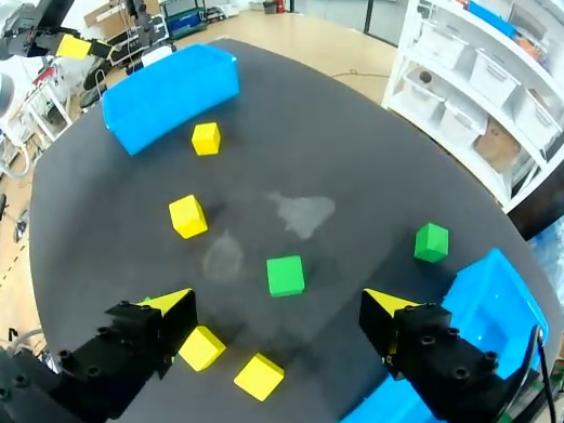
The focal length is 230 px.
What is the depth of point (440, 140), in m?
1.151
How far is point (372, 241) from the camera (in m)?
0.235
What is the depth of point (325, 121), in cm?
32.1
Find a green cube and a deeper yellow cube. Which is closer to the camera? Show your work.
Green cube: at (285, 272), depth ≈ 19.1 cm
Deeper yellow cube: at (206, 134), depth ≈ 27.3 cm
Depths: 19.1 < 27.3
Closer to the camera: green cube
